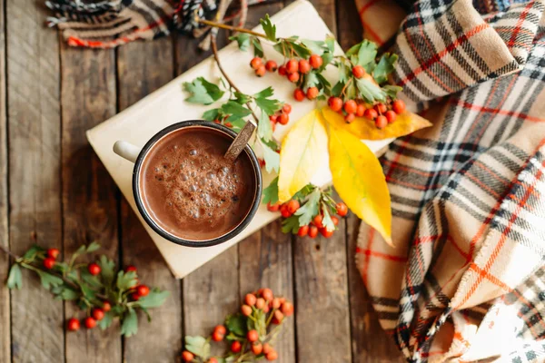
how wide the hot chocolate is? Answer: Around 2.9 inches
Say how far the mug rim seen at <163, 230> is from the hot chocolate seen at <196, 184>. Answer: Around 1.4 inches
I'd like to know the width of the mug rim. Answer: Around 3.3 inches
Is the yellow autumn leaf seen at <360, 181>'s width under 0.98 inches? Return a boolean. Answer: False
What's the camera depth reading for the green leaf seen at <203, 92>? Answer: Around 22.4 inches
